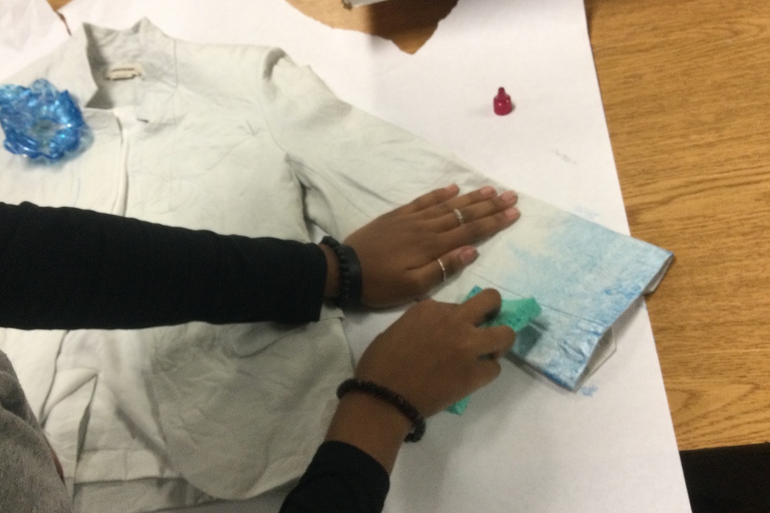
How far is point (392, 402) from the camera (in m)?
0.619
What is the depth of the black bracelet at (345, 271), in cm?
75.7
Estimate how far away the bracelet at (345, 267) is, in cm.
75.7
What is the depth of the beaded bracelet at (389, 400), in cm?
62.5
